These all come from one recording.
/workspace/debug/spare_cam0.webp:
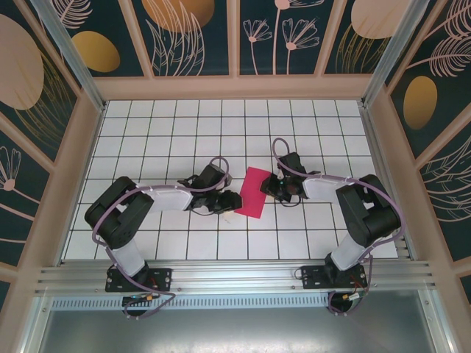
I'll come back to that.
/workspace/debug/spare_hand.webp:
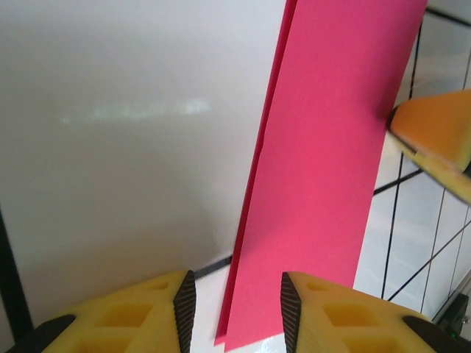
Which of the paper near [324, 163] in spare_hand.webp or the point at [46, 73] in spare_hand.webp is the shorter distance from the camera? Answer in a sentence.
It's the point at [46, 73] in spare_hand.webp.
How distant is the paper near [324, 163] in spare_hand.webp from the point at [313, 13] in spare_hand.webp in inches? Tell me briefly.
Roughly 2.4 in.
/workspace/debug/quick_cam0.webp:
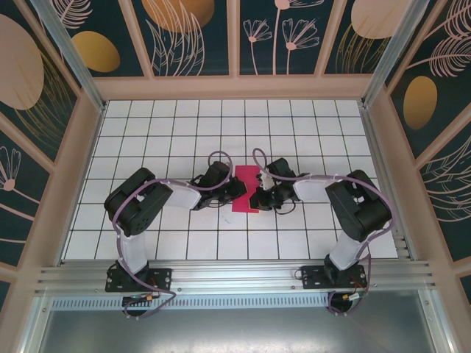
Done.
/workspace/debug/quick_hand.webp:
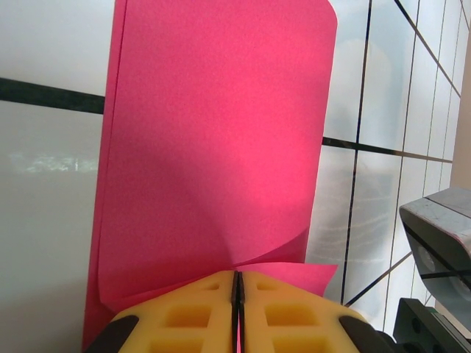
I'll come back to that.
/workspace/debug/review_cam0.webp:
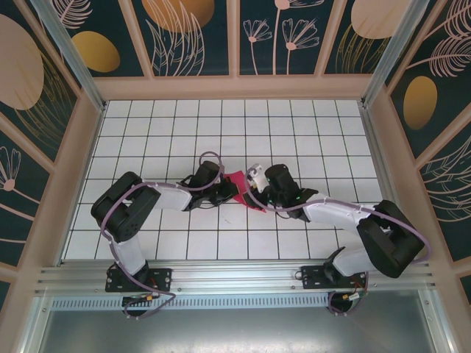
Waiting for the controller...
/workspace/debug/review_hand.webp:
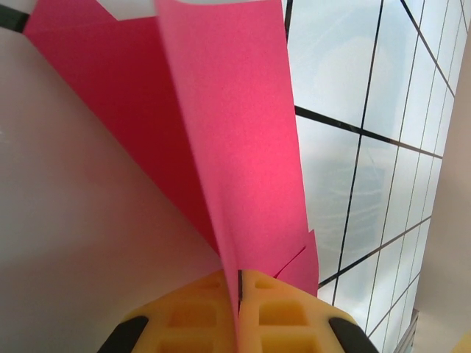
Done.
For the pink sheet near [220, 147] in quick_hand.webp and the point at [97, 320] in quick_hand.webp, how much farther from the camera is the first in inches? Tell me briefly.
0.9 in more distance.
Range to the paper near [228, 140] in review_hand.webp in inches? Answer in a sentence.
Its depth is about 3.9 in.
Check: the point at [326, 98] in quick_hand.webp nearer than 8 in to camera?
yes
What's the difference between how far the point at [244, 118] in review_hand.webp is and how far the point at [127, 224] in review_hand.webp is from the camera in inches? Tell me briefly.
Approximately 1.0 in.
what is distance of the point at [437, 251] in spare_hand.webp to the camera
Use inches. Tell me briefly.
11.2 in.
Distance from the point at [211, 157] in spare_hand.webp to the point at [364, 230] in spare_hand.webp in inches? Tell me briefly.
Somewhere around 4.5 in.
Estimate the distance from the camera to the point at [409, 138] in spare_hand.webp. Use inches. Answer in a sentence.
It's about 5.2 in away.
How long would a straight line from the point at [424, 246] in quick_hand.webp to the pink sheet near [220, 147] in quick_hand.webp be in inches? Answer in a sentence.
My estimate is 3.4 in.
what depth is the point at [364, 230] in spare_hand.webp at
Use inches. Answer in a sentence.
Its depth is about 6.5 in.
